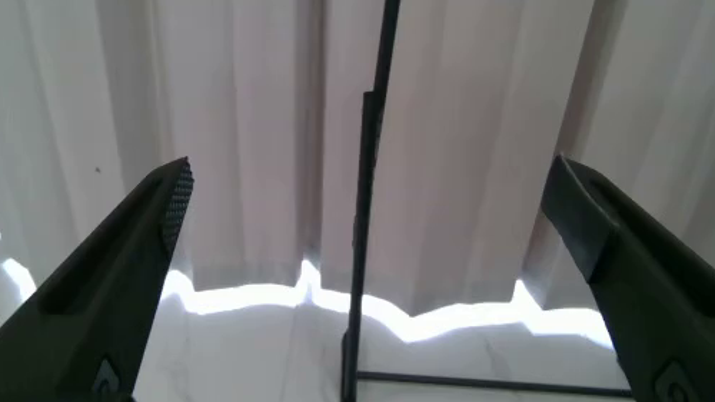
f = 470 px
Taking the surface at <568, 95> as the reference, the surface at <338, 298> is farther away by eleven inches.
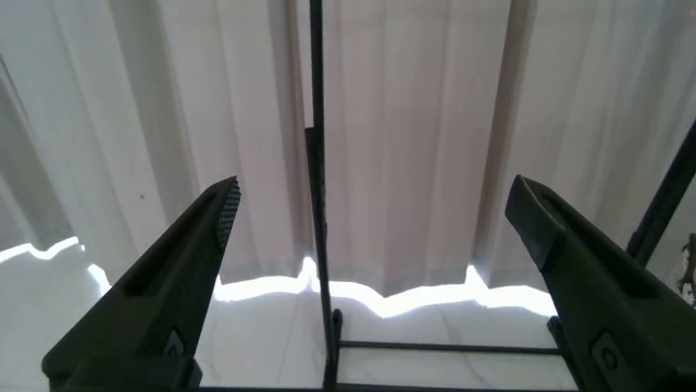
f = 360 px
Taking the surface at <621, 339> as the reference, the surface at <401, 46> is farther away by thirty-one inches.
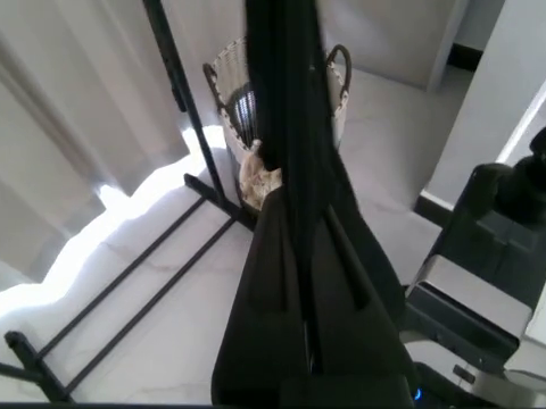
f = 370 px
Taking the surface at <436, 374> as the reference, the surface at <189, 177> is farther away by thirty-three inches.
